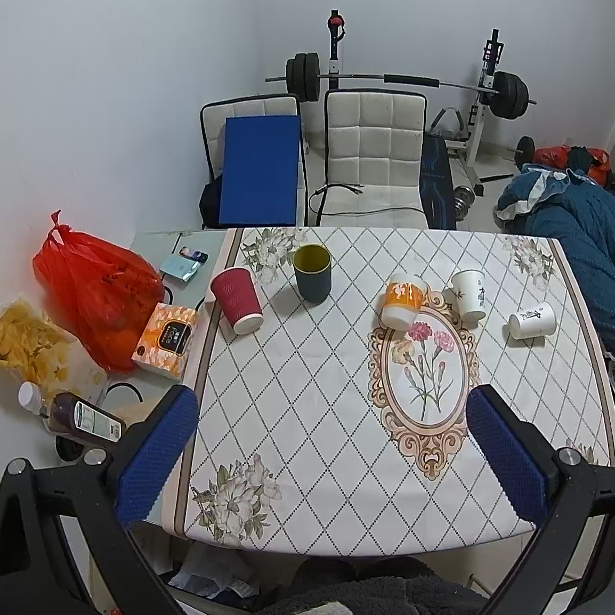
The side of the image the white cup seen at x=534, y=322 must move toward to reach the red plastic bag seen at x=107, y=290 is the left.
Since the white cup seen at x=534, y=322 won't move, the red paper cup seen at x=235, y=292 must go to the right in the image to meet it.
